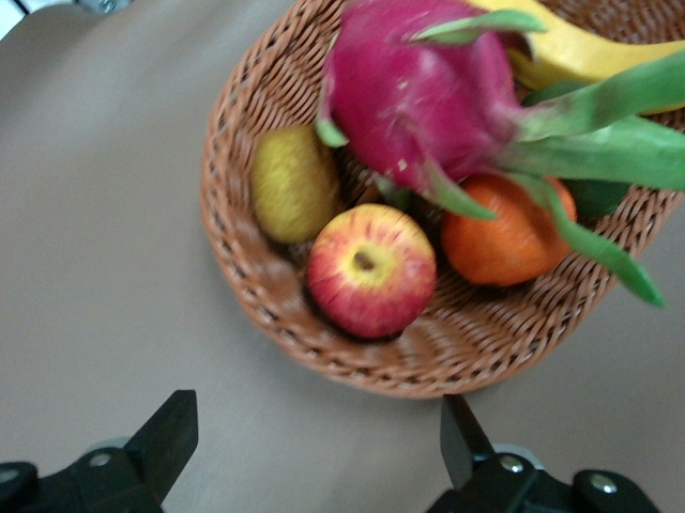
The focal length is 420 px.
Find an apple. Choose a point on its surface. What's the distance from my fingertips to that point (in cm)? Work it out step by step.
Where the fingertips would meet: at (319, 417), depth ≈ 16.4 cm
Apple: at (371, 273), depth ≈ 21.5 cm
Forward = object depth - fingertip depth = 21.5 - 16.4 = 5.1 cm
Right of the fingertips ≈ 2.4 cm
Down from the fingertips ≈ -5.6 cm
Distance = √(forward² + right² + down²) = √(5.1² + 2.4² + (-5.6)²) = 7.9 cm
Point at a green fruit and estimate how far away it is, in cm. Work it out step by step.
Position in the image: (293, 175)
Edges: (288, 126), (301, 240)
Size in the image = √((301 - 288)² + (240 - 126)²) = 115 px
Real size ≈ 6.4 cm
Depth = focal length · real size / size in the image = 420 · 6.4 / 115 = 23.4 cm
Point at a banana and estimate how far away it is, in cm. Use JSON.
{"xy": [567, 52], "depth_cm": 26.1}
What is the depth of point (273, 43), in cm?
24.6
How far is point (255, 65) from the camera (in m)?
0.240
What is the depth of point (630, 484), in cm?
9.6
